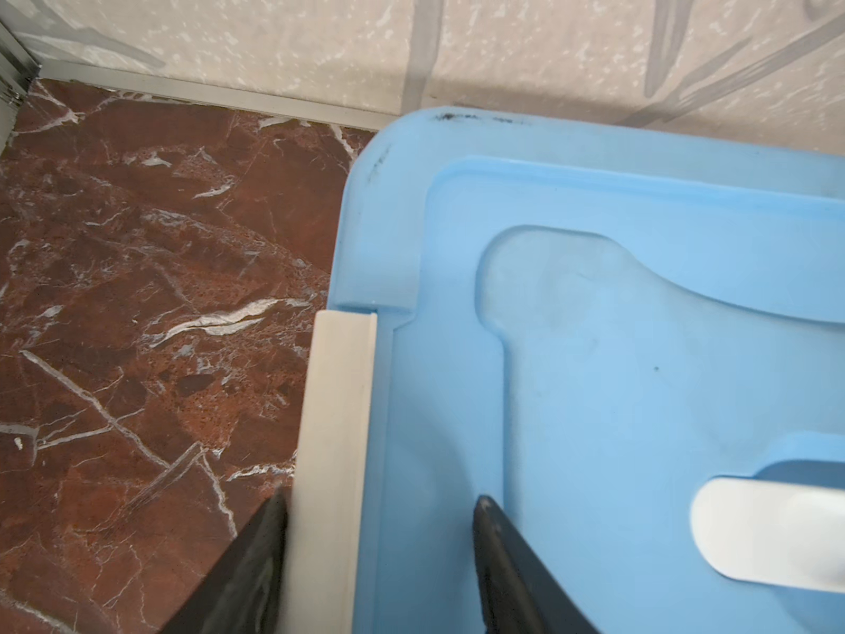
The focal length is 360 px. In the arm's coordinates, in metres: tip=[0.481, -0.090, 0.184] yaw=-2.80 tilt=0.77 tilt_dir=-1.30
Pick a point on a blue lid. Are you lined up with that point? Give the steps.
Blue lid: pixel (626, 294)
Spot straight below the gripper: (376, 521)
Offset right in the picture ≈ 0.084 m
Offset up in the picture ≈ 0.063 m
Picture right, in the arm's axes = (cos(yaw), sin(yaw)) = (cos(-2.80), sin(-2.80)) = (-0.942, -0.335)
Picture up, in the arm's axes = (-sin(yaw), cos(yaw)) = (0.335, -0.942)
Move = offset right · picture right + offset up · picture up = 0.084 · (-0.942, -0.335) + 0.063 · (0.335, -0.942) = (-0.058, -0.087) m
Target = tip + move = (0.481, -0.090) + (-0.058, -0.087) = (0.423, -0.177) m
Length of the move = √((-0.058)² + (-0.087)²) = 0.105 m
Lined up (within 0.02 m)? 0.105 ≥ 0.02, so no
